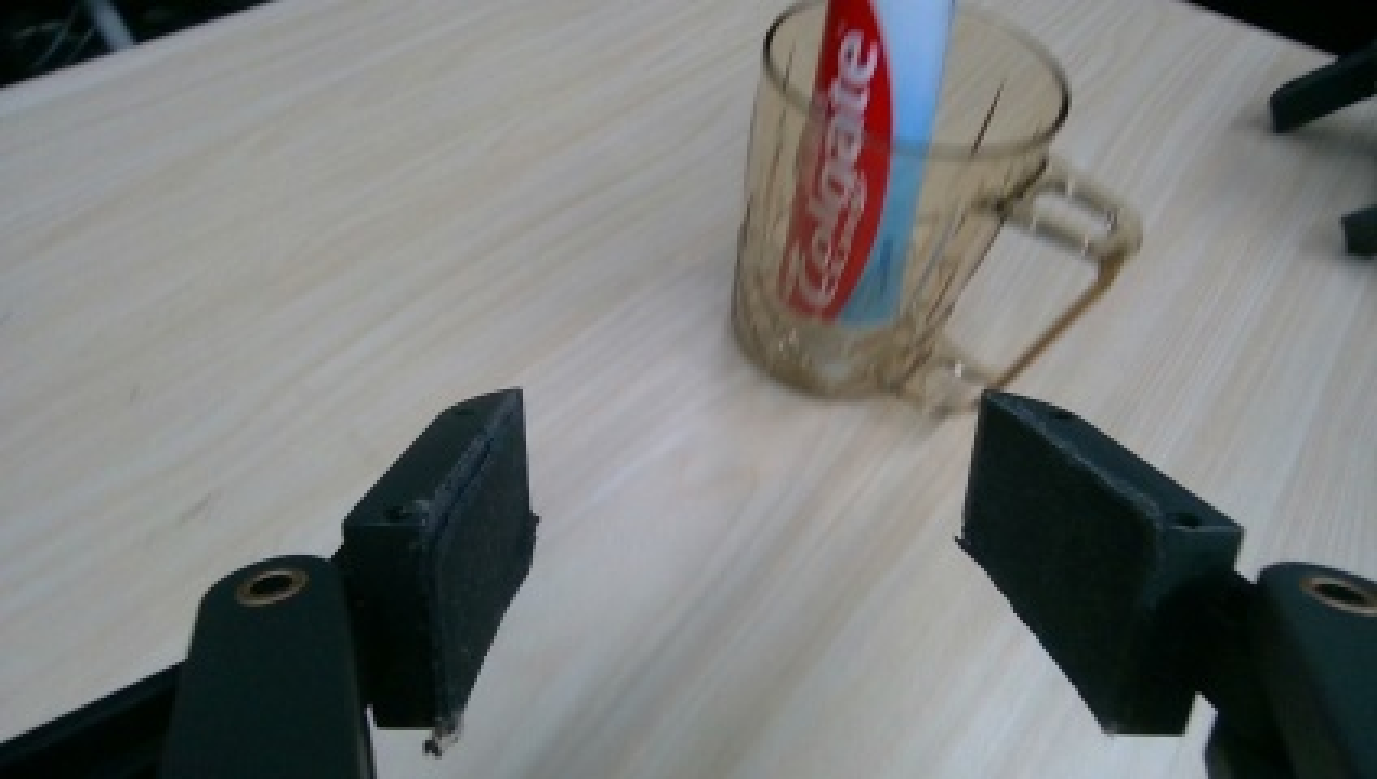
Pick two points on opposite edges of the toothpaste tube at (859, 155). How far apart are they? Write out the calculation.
Physical size ≈ 2.8 cm
Endpoints: (804, 145), (919, 167)
Apparent size = √((919 − 804)² + (167 − 145)²) = 117 px
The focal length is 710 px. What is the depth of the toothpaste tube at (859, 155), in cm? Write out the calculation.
Distance from the camera = focal length × physical size / apparent size = 710 × 2.8 / 117 = 17.0 cm
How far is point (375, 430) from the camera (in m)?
0.220
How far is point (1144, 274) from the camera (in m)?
0.289
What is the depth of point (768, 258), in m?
0.209
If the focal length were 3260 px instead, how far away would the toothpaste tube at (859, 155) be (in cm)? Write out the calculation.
Distance from the camera = focal length × physical size / apparent size = 3260 × 2.8 / 117 = 78.0 cm
